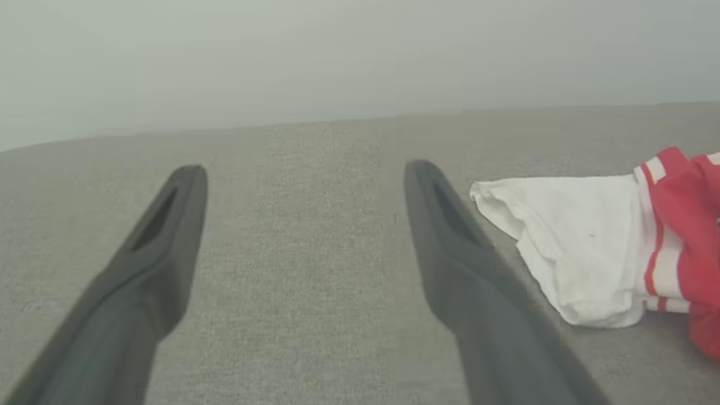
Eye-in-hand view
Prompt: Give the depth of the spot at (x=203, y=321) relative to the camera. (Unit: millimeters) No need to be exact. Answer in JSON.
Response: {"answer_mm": 273}

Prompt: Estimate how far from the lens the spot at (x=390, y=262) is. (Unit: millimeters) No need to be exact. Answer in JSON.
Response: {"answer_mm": 306}

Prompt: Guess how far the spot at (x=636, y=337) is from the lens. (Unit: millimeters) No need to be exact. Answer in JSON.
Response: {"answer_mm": 261}

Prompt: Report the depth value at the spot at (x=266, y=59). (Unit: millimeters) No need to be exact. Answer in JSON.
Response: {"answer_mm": 658}

